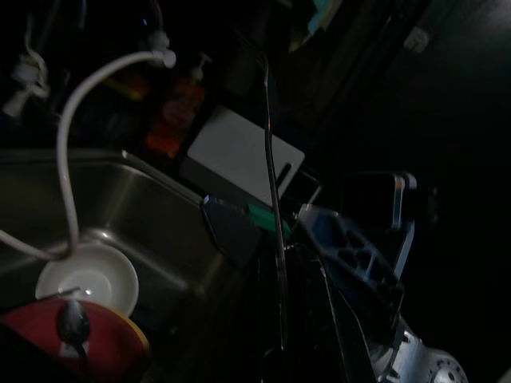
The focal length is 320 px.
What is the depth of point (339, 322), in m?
0.070
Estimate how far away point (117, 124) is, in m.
0.688
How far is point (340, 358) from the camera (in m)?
0.062
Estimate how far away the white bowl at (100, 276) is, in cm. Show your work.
Actual size: about 14.4 cm
Edge pixels: (46, 266), (137, 284)
Size in the image = sqrt((137 - 46)^2 + (284 - 266)^2) = 93 px
Distance = focal length * actual size / size in the image = 320 * 14.4 / 93 = 49.5 cm
